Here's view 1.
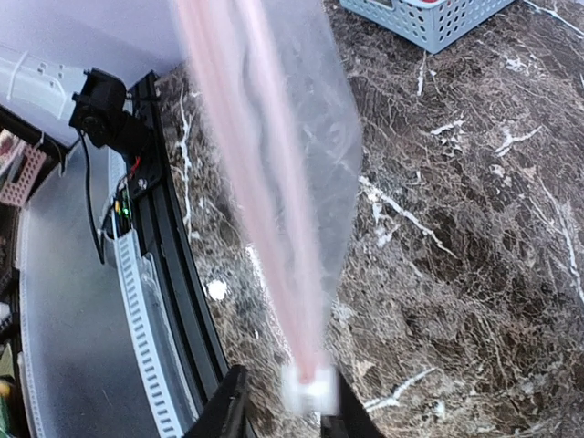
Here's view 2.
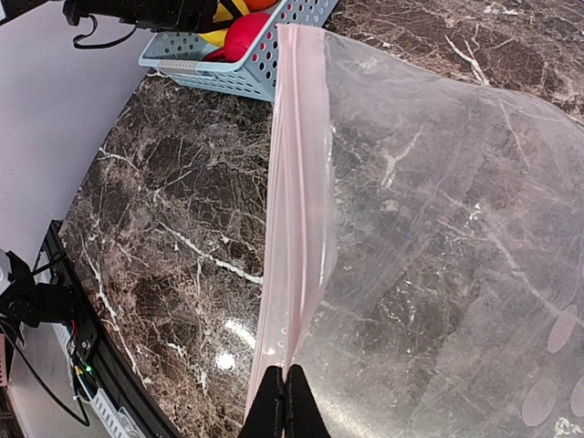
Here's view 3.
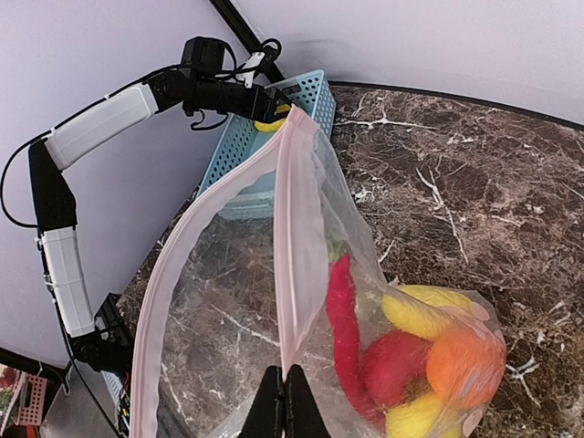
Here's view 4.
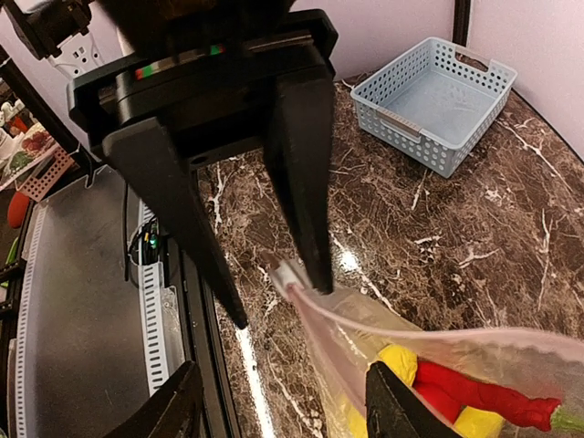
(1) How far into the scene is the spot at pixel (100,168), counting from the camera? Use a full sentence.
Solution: The range from the camera to the spot at pixel (100,168) is 68.2 cm.
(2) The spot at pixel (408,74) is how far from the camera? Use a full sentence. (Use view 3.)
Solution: Along the camera's viewing axis, the spot at pixel (408,74) is 52.9 cm out.
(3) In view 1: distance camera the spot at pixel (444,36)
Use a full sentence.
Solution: The z-distance from the camera to the spot at pixel (444,36) is 29.7 cm.
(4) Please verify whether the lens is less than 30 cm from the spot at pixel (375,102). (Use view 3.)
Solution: Nope.
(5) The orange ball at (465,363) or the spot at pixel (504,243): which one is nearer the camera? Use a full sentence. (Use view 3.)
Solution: Of the orange ball at (465,363) and the spot at pixel (504,243), nearest the camera position is the orange ball at (465,363).
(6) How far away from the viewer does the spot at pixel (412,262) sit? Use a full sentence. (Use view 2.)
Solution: The spot at pixel (412,262) appears at a camera distance of 23.8 cm.
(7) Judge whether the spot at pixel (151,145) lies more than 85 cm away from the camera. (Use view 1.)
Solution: Nope.
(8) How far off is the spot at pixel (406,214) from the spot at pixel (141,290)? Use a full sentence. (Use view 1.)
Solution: Going straight from the spot at pixel (141,290) to the spot at pixel (406,214) covers 32.3 cm.
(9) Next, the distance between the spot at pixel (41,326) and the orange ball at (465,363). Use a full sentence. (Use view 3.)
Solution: The Euclidean distance from the spot at pixel (41,326) to the orange ball at (465,363) measures 84.3 cm.
